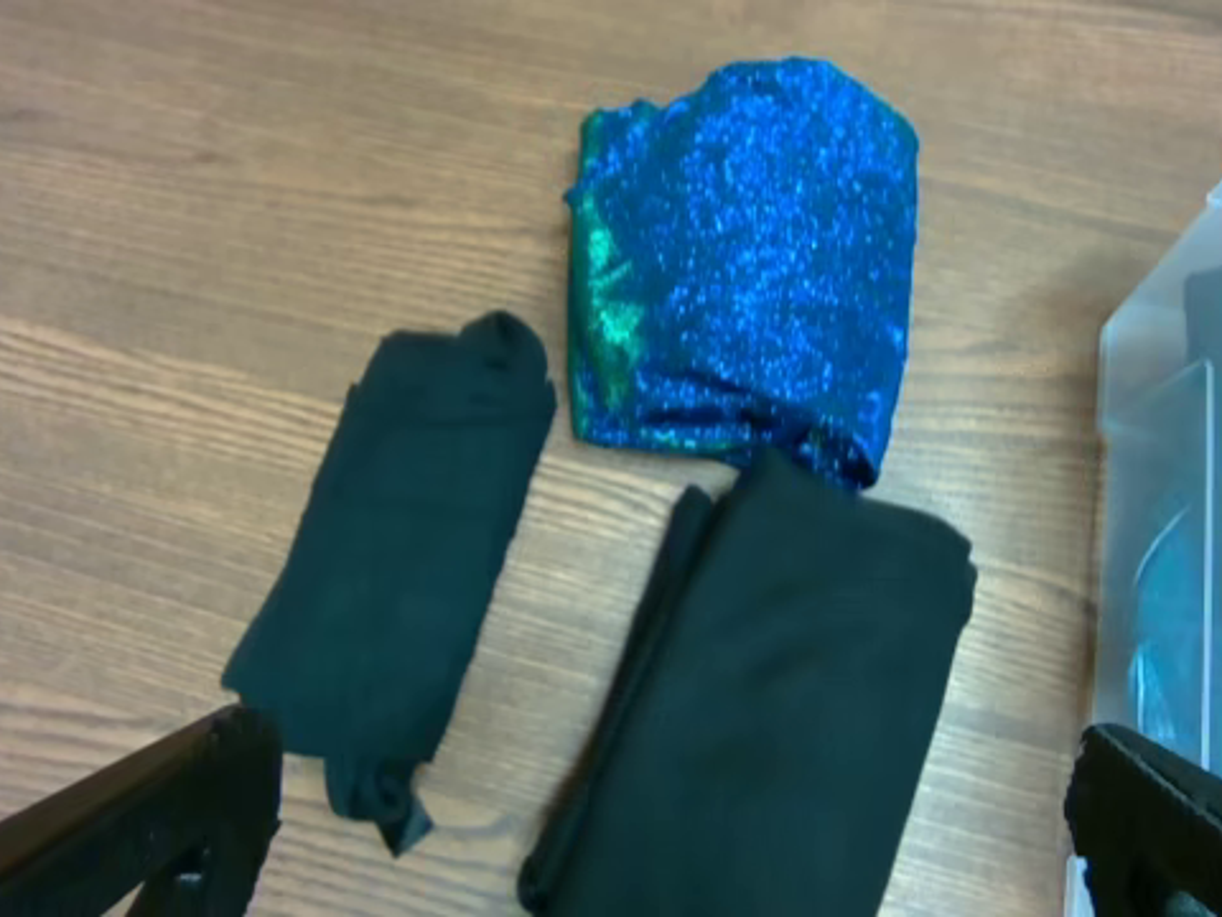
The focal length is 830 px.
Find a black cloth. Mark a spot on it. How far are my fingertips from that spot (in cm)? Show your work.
Where the fingertips would meet: at (663, 753), depth ≈ 9.5 cm
Black cloth: at (734, 803), depth ≈ 31.6 cm
Ahead = object depth − fingertip depth = 31.6 − 9.5 = 22.1 cm
Right of the fingertips ≈ 2.5 cm
Down from the fingertips ≈ 9.7 cm
Distance = √(ahead² + right² + down²) = √(22.1² + 2.5² + 9.7²) = 24.3 cm
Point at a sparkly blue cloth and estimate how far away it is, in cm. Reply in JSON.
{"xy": [747, 192], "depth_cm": 37.4}
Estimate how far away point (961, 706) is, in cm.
37.9
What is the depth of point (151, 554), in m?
0.386
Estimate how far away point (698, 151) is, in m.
0.380
